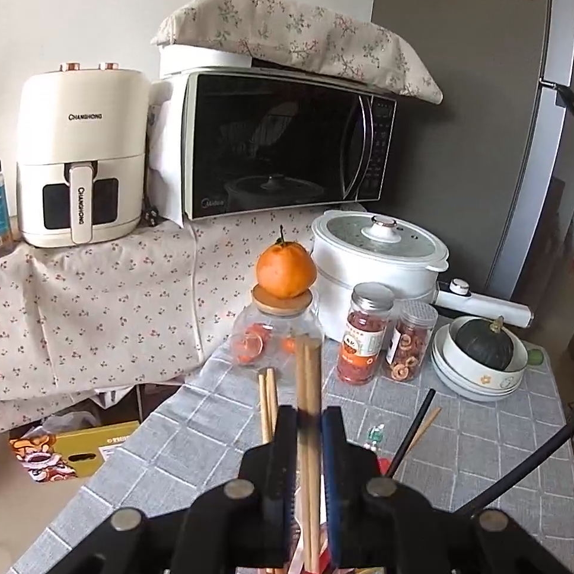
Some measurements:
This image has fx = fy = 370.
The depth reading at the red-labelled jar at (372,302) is 46.8cm.
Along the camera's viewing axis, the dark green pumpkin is 50.4cm out.
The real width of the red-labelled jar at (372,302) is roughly 5.5cm.
